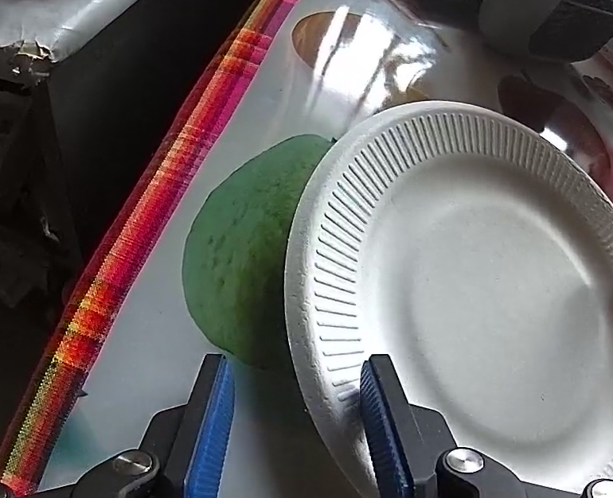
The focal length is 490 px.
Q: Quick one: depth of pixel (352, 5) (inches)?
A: 9.5 inches
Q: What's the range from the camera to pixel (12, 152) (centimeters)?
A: 38.5 centimeters
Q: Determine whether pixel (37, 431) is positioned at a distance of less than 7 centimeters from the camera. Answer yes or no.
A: no
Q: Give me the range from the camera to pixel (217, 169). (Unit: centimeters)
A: 16.8 centimeters
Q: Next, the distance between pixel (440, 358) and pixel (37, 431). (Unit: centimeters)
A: 12.3 centimeters
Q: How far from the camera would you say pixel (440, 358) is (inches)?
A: 5.9 inches
